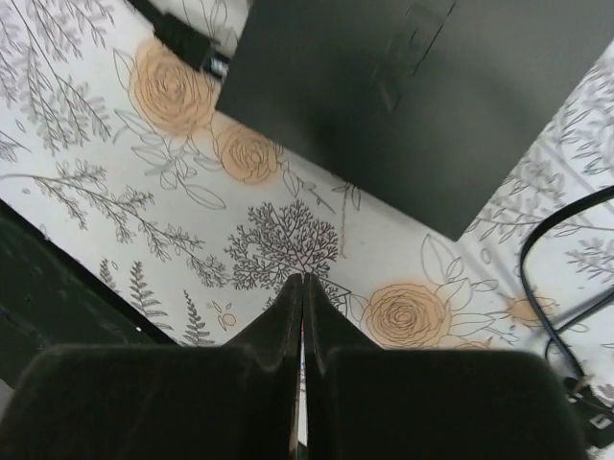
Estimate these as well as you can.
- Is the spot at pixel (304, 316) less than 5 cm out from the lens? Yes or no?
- no
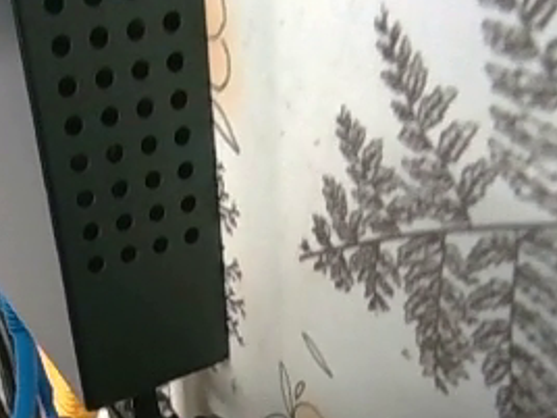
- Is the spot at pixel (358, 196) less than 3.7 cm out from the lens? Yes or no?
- no
